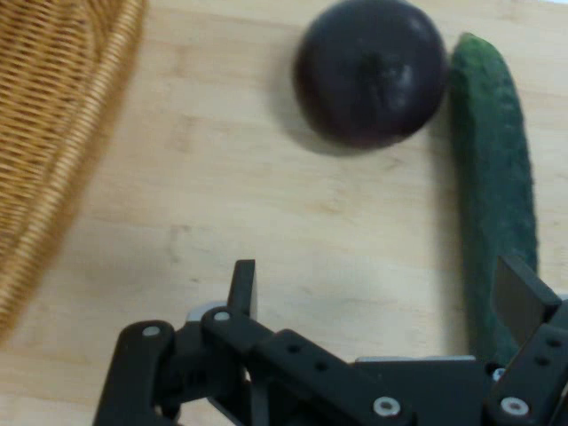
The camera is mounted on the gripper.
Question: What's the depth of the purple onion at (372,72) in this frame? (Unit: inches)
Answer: Approximately 10.7 in

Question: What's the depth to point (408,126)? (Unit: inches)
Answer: Approximately 11.2 in

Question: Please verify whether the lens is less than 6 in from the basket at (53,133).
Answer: No

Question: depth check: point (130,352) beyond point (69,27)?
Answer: No

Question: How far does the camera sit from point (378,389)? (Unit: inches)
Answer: Approximately 3.9 in

